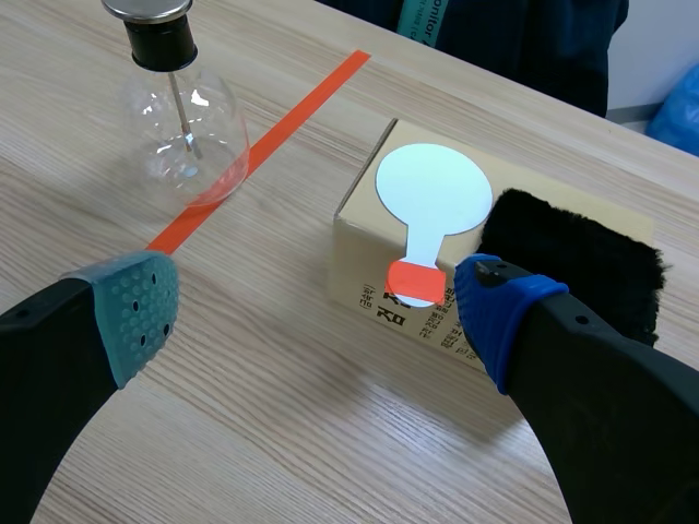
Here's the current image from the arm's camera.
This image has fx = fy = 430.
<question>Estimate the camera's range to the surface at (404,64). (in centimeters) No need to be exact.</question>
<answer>50 centimeters</answer>
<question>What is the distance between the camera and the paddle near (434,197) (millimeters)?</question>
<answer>257 millimeters</answer>
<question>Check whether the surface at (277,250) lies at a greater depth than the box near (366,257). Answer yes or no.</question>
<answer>yes</answer>
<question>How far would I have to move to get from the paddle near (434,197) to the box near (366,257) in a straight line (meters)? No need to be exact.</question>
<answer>0.05 meters</answer>
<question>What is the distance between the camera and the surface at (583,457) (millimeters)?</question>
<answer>76 millimeters</answer>
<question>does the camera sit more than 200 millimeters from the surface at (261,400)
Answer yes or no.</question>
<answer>yes</answer>
